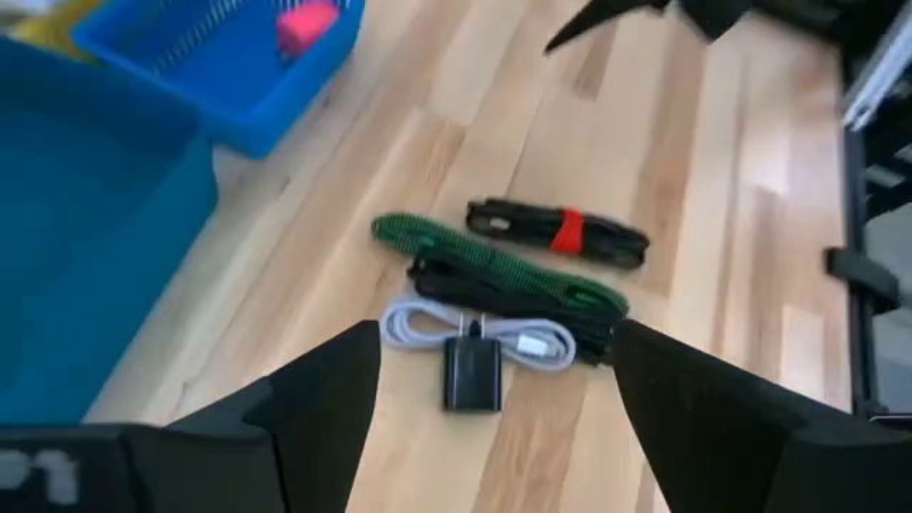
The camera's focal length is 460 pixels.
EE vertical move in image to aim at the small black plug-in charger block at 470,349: Down
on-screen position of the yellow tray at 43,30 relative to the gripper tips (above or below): Above
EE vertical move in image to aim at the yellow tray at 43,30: Up
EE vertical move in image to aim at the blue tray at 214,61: Up
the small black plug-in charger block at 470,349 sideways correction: 4 mm left
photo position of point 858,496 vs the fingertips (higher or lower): Lower
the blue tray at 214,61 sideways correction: 186 mm left
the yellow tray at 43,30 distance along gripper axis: 182 mm
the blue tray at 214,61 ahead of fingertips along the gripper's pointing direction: 260 mm
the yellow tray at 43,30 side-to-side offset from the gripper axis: 239 mm left
